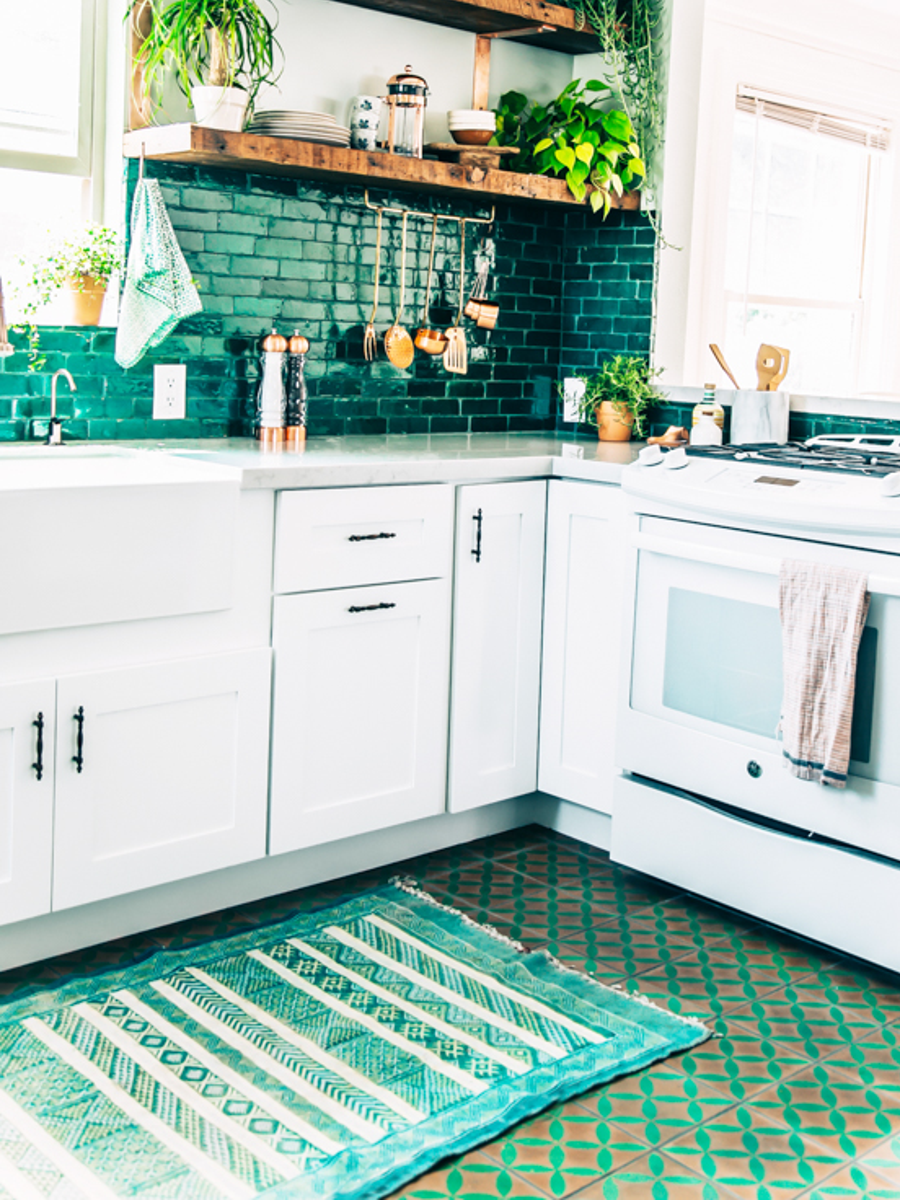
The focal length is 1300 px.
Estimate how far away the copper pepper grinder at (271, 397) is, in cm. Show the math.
Edge pixels: (273, 329), (270, 450)
Real span ≈ 29.6 cm
Span in the image = √((273 − 270)² + (450 − 329)²) = 121 px
Distance from the camera = focal length × real span ÷ span in the image = 1300 × 29.6 ÷ 121 = 318.0 cm
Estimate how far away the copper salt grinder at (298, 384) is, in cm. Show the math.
Edge pixels: (298, 332), (295, 451)
Real span ≈ 29.4 cm
Span in the image = √((298 − 295)² + (451 − 332)²) = 119 px
Distance from the camera = focal length × real span ÷ span in the image = 1300 × 29.4 ÷ 119 = 321.2 cm
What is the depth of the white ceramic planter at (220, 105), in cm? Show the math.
Edge pixels: (191, 97), (249, 97)
Real span ≈ 13.0 cm
Span in the image = 249 − 191 = 58 px
Distance from the camera = focal length × real span ÷ span in the image = 1300 × 13.0 ÷ 58 = 291.4 cm
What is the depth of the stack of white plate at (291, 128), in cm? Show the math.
Edge pixels: (250, 121), (350, 135)
Real span ≈ 23.8 cm
Span in the image = √((350 − 250)² + (135 − 121)²) = 101 px
Distance from the camera = focal length × real span ÷ span in the image = 1300 × 23.8 ÷ 101 = 306.3 cm
